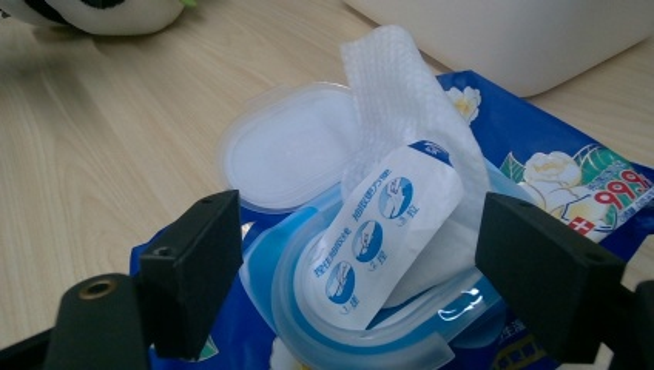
| farther from camera (the white wipe at (x=394, y=85) vs the point at (x=88, y=281)) | the white wipe at (x=394, y=85) |
| nearest pick (the white bin at (x=523, y=39), the point at (x=255, y=304)) | the point at (x=255, y=304) |
| the point at (x=494, y=161) or the point at (x=30, y=154) farther away | the point at (x=30, y=154) |
| camera depth of the point at (x=37, y=289) | 18.1 cm |
| camera-to-point at (x=455, y=285) distance | 10.3 cm |
